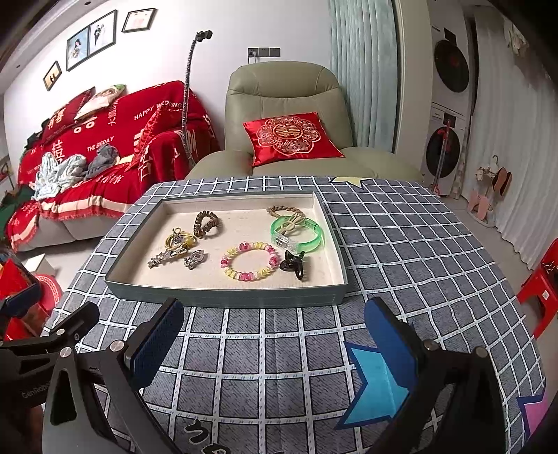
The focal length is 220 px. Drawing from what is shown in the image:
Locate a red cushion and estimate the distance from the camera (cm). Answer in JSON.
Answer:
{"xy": [291, 138], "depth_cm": 91.3}

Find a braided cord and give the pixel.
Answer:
[284, 210]

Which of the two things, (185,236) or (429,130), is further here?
(429,130)

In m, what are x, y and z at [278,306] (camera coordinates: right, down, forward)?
(0.006, 0.072, 0.219)

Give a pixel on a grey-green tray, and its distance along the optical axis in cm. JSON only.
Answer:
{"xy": [227, 300], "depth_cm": 21.1}

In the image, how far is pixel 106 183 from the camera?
2.878 ft

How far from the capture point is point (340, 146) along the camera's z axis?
116.7cm

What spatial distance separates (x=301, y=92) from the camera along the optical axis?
108.4 cm

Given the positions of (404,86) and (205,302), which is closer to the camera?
(205,302)

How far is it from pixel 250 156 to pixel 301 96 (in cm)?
52.0

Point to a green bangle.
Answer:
[296, 234]

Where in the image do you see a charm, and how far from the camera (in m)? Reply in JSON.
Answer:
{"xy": [180, 241], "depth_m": 0.303}

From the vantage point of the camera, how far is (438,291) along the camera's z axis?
0.216 m

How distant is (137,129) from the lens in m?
1.191

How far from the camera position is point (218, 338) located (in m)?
0.193

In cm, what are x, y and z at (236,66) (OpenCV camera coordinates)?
(-29.1, -135.1, 127.4)

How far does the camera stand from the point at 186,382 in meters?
0.153

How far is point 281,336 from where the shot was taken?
0.640ft

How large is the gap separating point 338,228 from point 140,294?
297mm

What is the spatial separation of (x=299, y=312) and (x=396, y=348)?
6.00 inches

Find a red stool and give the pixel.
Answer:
[541,283]

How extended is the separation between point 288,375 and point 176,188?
478mm

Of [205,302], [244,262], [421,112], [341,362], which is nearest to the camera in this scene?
[341,362]
